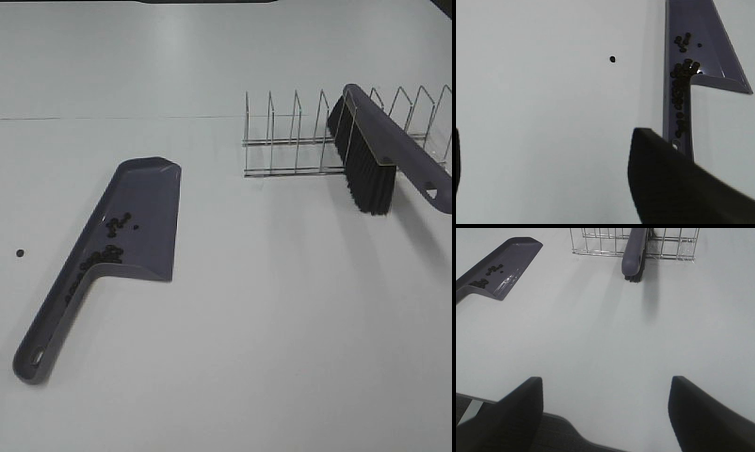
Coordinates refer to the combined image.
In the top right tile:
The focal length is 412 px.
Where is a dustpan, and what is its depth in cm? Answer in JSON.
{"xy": [710, 44], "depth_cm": 50.7}
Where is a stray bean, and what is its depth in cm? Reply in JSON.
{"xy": [613, 58], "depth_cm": 49.0}
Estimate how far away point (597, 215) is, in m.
0.370
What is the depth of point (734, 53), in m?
0.497
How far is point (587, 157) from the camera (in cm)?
40.7
